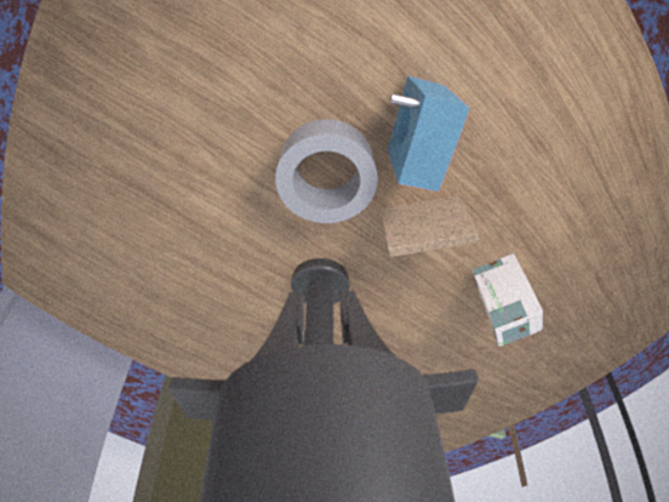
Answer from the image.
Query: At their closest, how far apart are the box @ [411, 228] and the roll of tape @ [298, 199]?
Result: ~40 millimetres
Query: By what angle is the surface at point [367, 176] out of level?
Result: ~1°
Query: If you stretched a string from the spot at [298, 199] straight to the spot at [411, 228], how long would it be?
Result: ~140 millimetres
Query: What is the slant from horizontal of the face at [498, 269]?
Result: ~90°
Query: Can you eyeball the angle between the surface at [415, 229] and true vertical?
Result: ~0°
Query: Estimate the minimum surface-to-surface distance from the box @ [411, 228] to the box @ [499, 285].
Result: ~134 millimetres
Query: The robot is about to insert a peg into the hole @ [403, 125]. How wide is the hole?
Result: ~41 millimetres
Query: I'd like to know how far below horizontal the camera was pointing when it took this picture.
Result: ~49°
